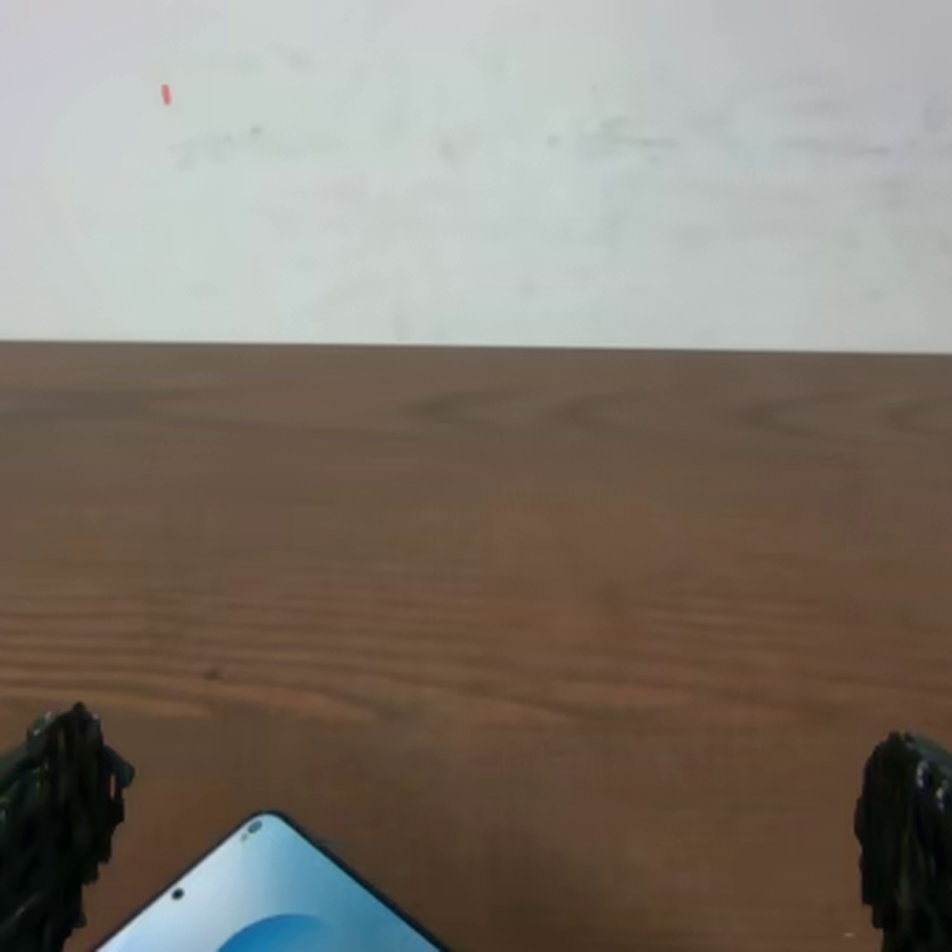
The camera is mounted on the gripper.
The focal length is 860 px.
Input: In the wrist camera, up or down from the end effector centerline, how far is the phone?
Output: 5.9 in down.
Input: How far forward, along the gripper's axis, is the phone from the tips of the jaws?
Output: ~3.9 in.
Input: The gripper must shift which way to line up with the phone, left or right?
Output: Left.
